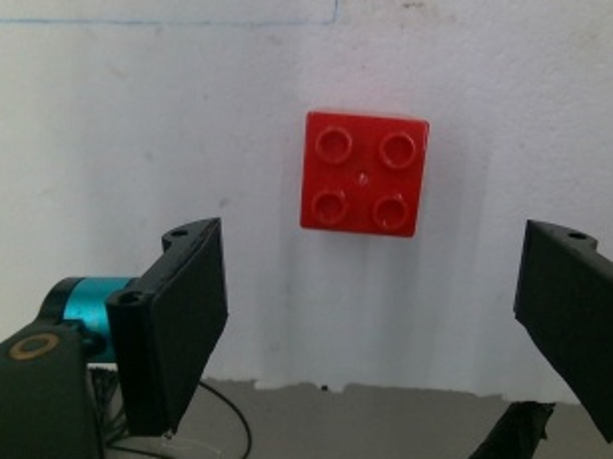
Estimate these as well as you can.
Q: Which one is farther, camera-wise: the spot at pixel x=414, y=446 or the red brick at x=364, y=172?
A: the spot at pixel x=414, y=446
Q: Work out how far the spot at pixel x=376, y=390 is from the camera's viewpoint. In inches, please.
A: 6.8 inches
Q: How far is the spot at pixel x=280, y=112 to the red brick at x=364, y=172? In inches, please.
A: 2.0 inches
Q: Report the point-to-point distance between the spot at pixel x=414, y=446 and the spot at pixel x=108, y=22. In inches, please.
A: 7.6 inches
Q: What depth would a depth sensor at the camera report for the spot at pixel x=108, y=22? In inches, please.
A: 5.6 inches
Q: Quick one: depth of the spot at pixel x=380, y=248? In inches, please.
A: 6.1 inches
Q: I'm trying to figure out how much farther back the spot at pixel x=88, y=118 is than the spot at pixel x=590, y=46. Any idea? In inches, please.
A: 0.8 inches
